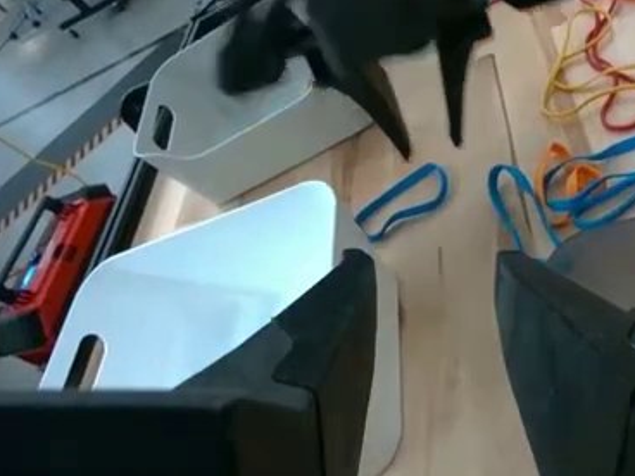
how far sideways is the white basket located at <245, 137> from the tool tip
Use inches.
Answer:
4.6 inches left
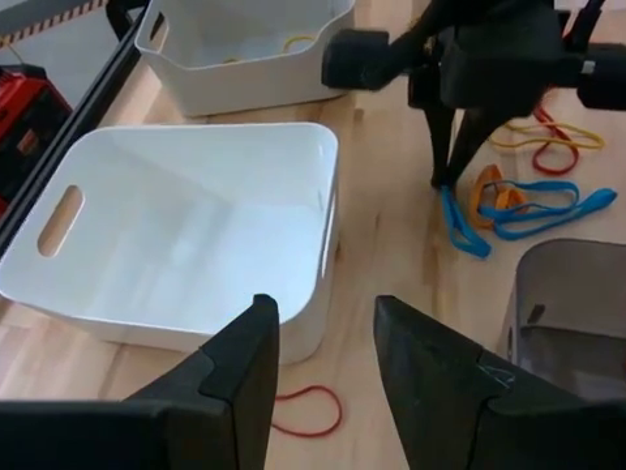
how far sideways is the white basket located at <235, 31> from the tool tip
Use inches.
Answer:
2.9 inches left
